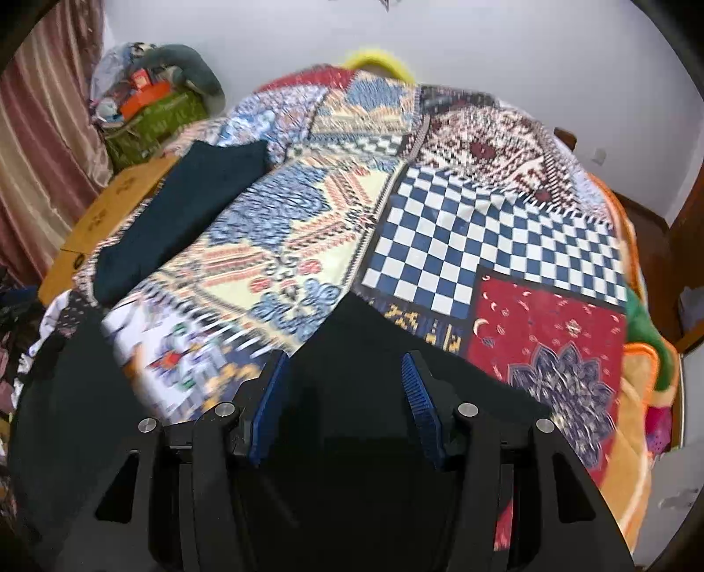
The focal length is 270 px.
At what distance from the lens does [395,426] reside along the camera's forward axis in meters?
0.14

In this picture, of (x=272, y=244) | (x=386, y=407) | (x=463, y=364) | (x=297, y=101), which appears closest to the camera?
(x=386, y=407)

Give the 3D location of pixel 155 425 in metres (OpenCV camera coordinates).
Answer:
(-0.058, 0.041, 0.062)

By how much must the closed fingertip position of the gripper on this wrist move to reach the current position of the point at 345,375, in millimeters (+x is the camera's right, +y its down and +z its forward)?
(0, 16, 36)

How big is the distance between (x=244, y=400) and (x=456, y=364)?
14.5 cm

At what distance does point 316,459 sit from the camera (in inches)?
5.31

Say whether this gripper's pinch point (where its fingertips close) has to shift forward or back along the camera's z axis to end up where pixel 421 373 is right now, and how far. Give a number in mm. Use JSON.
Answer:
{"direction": "back", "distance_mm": 31}

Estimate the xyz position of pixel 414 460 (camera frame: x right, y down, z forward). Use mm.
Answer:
(41, 98, 133)

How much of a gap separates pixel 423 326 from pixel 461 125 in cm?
31.1

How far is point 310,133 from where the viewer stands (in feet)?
1.31

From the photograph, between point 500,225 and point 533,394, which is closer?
point 533,394

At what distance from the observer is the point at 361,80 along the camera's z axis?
443mm

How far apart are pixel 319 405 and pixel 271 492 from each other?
0.205 feet

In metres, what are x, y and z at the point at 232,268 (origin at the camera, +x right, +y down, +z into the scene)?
(-0.086, -0.018, 0.198)

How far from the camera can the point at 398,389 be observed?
160 mm

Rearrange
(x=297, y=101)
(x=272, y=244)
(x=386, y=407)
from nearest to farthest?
(x=386, y=407) → (x=272, y=244) → (x=297, y=101)

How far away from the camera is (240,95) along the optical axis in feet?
3.80

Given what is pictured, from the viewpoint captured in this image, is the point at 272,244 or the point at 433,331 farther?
the point at 272,244

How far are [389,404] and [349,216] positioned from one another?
5.92 inches

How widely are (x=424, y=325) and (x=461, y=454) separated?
13.5cm

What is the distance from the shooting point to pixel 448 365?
0.565 feet

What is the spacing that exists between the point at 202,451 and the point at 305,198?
217mm

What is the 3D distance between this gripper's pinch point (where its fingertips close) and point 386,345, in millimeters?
59

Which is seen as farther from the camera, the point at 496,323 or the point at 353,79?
the point at 353,79

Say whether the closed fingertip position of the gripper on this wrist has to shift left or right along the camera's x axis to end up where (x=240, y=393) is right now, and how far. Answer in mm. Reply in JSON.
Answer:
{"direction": "left", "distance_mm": 37}

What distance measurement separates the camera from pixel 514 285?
7.64 inches

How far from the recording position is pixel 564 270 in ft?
0.61
